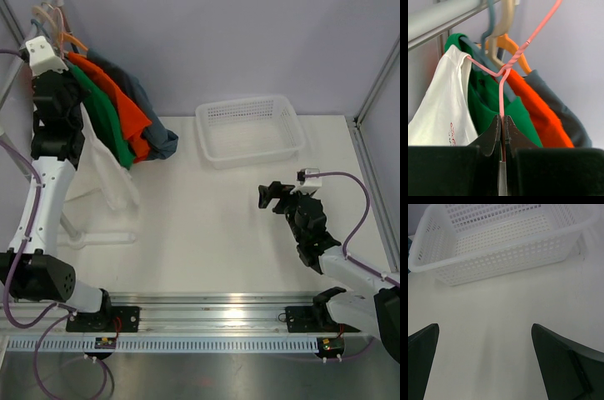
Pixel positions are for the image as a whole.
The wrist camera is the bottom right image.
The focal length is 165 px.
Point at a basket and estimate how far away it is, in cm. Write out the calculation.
Pixel: (476, 271)
Opposite edges: (411, 244), (573, 244)
Size in the image = 573 − 411 = 162 px
True size ≈ 31.9 cm
Distance = focal length × true size / size in the image = 165 × 31.9 / 162 = 32.5 cm
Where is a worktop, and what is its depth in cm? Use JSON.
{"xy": [489, 309], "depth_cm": 33.4}
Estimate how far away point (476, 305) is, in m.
0.349
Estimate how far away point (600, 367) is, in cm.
6.0
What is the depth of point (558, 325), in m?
0.276
